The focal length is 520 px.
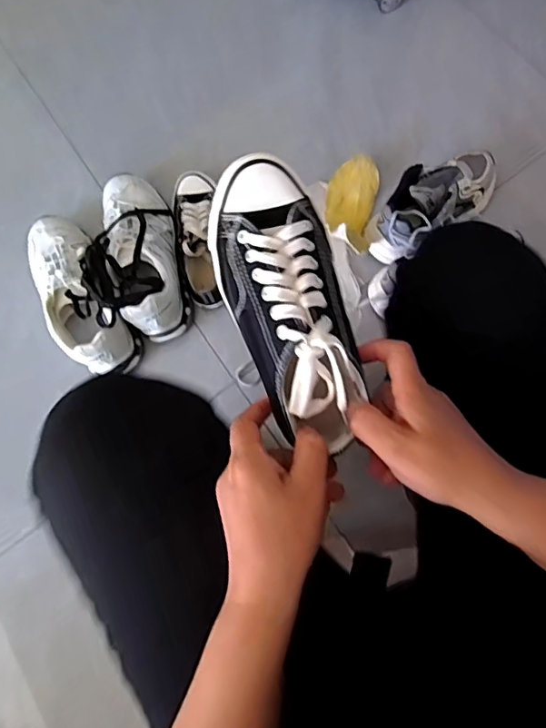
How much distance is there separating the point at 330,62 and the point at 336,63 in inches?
0.54

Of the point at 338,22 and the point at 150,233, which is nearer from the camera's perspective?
the point at 150,233

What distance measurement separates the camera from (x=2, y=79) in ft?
3.251

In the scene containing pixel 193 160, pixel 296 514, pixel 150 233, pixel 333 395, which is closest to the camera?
pixel 296 514

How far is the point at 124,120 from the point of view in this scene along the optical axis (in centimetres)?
95.8

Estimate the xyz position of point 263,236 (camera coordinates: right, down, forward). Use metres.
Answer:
(-0.007, -0.098, 0.386)

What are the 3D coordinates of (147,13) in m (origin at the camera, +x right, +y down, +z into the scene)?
(-0.264, -0.731, 0.991)

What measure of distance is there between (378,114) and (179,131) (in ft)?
1.260

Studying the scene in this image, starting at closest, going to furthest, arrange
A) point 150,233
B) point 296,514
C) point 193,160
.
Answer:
point 296,514 < point 150,233 < point 193,160

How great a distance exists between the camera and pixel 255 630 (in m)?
0.316

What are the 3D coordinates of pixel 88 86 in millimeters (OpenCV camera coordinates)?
(-367, -553, 978)

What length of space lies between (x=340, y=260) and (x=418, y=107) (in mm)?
363

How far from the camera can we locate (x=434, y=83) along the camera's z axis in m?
0.916

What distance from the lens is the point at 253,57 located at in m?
0.967

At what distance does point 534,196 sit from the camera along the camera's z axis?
2.780ft

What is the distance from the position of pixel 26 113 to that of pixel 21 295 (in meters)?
0.374

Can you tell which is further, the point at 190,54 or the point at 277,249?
the point at 190,54

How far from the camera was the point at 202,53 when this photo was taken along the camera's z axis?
0.967 m

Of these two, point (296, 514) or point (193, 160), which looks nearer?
point (296, 514)

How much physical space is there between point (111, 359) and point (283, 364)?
1.583 ft

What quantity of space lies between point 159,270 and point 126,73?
495 millimetres

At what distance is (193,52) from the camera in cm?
96.8

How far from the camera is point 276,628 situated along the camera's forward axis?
1.054 ft
